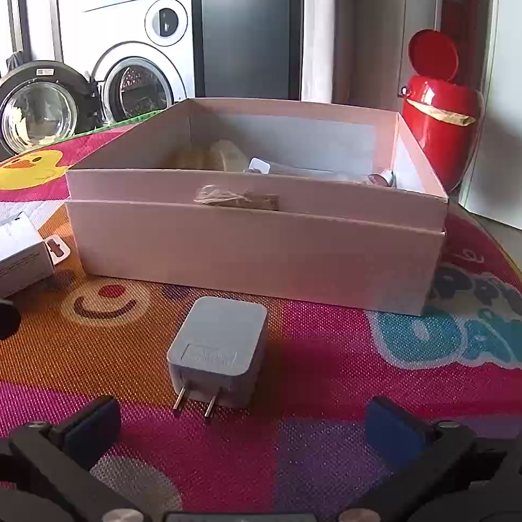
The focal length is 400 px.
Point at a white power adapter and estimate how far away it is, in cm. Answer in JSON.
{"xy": [218, 349], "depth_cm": 15.7}
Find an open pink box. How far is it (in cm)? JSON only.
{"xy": [263, 244], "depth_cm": 19.3}
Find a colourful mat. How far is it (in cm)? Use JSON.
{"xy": [343, 374], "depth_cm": 17.3}
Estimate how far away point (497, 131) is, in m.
1.205
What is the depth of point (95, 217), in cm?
20.6
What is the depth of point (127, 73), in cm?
138.4
